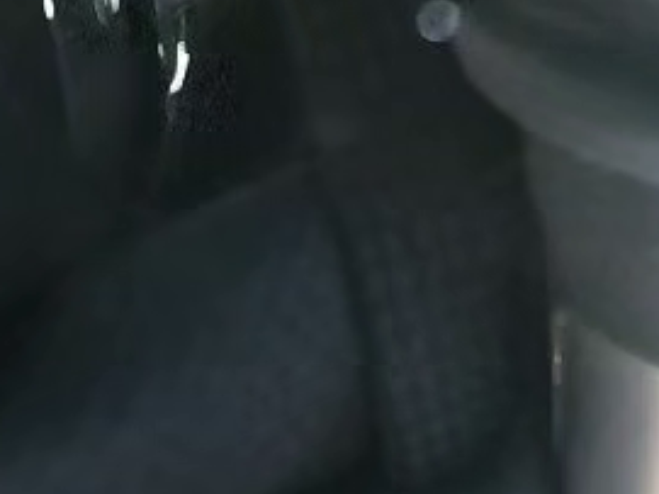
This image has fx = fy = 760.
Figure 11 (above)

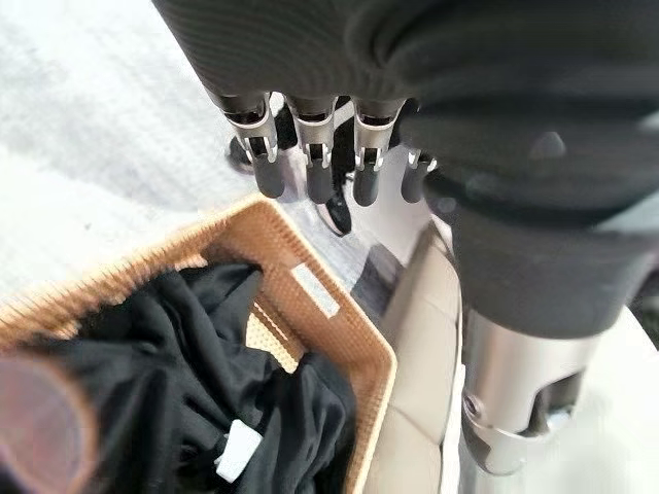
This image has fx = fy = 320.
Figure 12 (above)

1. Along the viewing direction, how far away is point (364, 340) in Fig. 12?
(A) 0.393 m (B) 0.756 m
A
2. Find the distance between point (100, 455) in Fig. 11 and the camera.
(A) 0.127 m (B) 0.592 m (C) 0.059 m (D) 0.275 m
C
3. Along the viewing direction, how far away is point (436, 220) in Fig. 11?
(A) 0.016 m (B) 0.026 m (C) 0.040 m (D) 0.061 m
D
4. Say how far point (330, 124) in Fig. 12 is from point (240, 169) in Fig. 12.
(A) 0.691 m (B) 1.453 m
A
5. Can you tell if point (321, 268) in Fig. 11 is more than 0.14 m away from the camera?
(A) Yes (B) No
B
